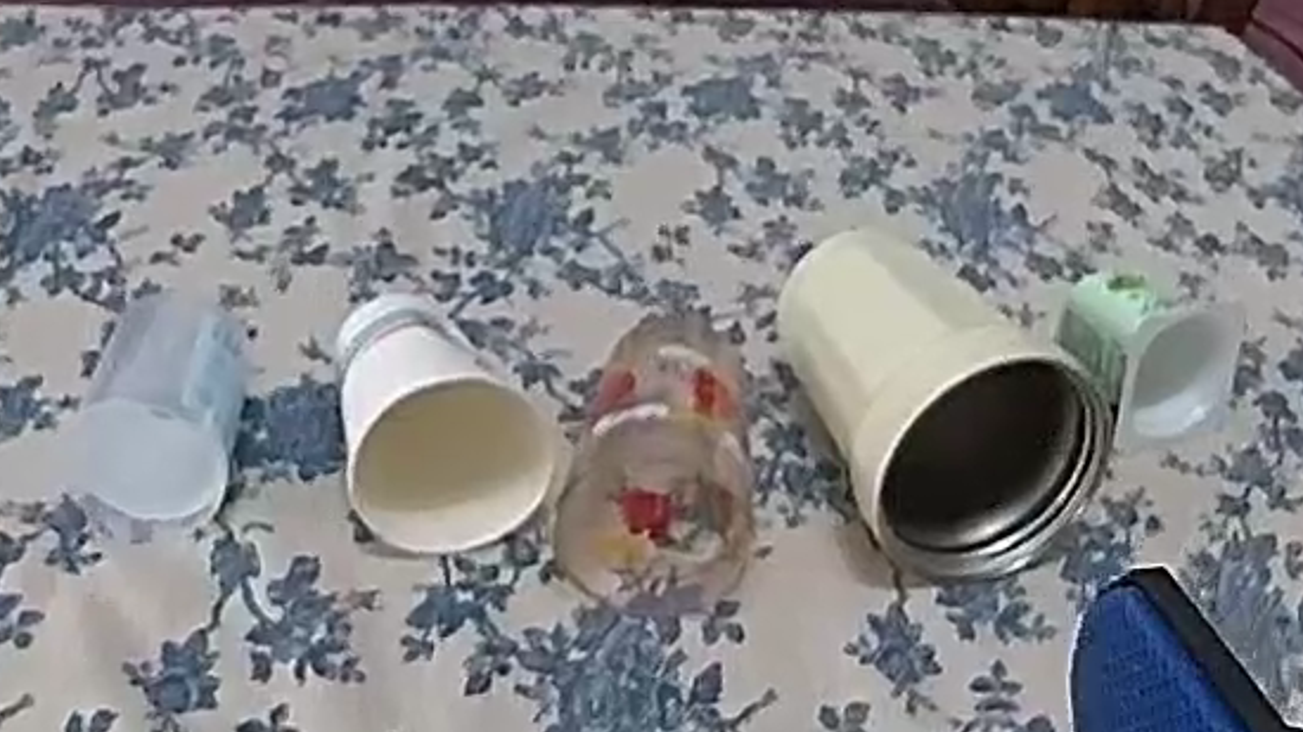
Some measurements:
- I'm trying to figure out the layout here. Is the pale plastic cup at column 159, row 418 on the left or the right of the white paper cup at column 448, row 451 in the photo?
- Left.
- In the robot's view, is the pale plastic cup at column 159, row 418 narrower than 0.023 metres?
- No.
